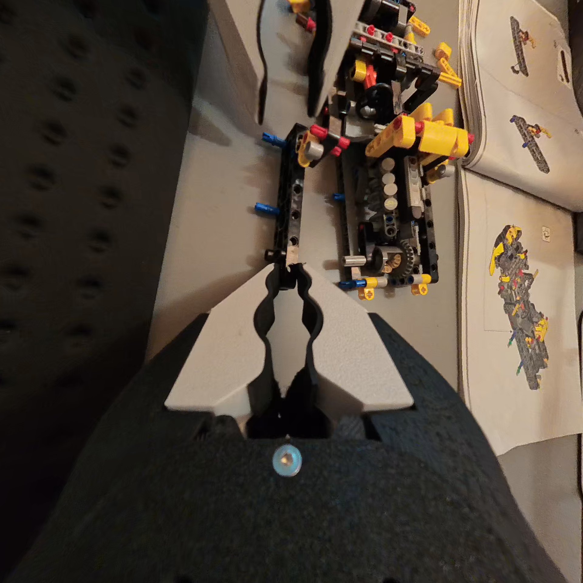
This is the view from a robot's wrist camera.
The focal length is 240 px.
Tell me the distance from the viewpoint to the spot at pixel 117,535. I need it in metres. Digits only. 0.040
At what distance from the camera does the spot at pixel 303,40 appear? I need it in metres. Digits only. 0.184
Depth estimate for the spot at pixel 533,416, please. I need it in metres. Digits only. 0.246
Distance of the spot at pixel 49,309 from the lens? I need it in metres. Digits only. 0.104
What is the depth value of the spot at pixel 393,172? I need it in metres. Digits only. 0.162
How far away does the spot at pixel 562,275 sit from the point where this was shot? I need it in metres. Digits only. 0.281
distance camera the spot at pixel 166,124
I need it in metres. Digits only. 0.131
